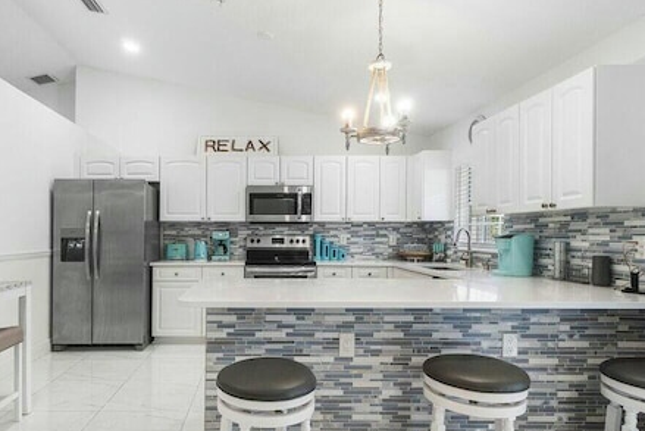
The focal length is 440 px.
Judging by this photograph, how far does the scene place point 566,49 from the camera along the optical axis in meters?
3.27

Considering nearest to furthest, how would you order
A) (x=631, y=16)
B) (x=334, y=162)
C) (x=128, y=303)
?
1. (x=631, y=16)
2. (x=128, y=303)
3. (x=334, y=162)

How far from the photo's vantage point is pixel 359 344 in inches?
93.1

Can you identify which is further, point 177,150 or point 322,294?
point 177,150

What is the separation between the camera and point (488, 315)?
247 centimetres

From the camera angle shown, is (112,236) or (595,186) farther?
(112,236)

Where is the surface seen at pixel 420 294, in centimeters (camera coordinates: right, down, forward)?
(49, 41, 231)

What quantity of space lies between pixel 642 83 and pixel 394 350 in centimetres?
198

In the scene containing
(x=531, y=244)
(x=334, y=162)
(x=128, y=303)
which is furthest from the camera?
(x=334, y=162)

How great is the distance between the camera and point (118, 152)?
5398mm

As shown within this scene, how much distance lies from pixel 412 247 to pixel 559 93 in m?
2.98

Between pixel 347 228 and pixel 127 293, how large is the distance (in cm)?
272

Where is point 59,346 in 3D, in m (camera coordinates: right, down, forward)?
(-2.73, 1.35, 4.18)

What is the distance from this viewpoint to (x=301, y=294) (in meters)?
2.21

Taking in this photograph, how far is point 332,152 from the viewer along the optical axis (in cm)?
573

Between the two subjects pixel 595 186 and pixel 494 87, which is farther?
pixel 494 87

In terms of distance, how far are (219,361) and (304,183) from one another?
321 centimetres

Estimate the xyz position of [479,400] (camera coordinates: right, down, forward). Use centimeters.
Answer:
(63, 76, 184)

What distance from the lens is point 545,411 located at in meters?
2.47

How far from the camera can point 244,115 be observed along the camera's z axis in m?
5.61

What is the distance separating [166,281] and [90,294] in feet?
2.58

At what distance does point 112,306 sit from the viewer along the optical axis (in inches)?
168

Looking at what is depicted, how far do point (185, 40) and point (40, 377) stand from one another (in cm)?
330
